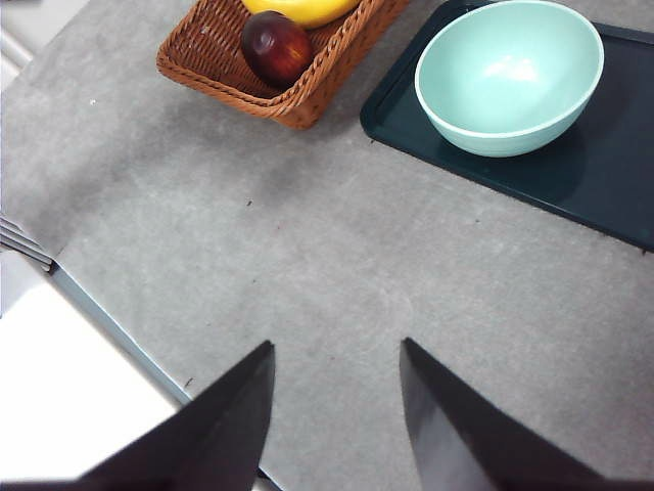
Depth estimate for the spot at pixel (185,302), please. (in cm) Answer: I'd estimate 38.9 cm.
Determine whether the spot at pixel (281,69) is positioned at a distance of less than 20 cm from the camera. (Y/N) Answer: N
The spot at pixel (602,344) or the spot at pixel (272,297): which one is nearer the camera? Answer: The nearer one is the spot at pixel (602,344).
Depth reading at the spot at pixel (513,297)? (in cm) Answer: It's roughly 30.2 cm from the lens.
